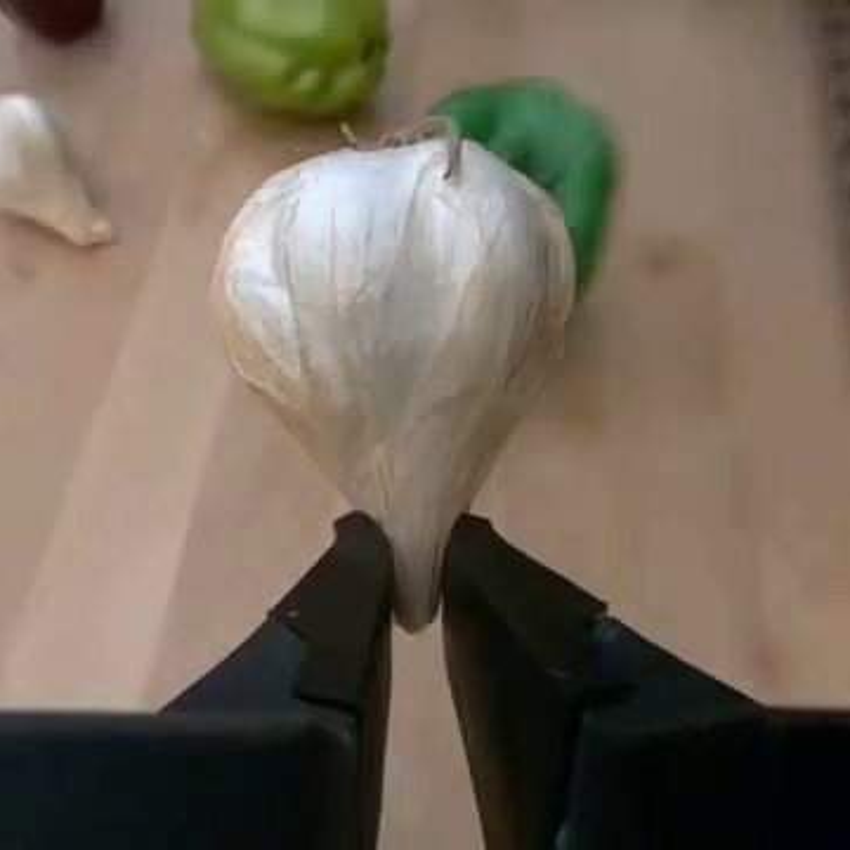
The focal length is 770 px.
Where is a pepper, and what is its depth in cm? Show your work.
Pixel: (293, 50)
Edges: (204, 59), (386, 59)
Size in pixels = 386 - 204 = 182 px
Actual size ≈ 8.2 cm
Distance = focal length * actual size / size in pixels = 770 * 8.2 / 182 = 34.7 cm
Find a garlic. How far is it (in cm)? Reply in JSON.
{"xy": [15, 157], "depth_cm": 30.3}
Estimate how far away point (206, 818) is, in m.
0.036
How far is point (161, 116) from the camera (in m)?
0.366
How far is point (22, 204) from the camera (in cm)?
31.3
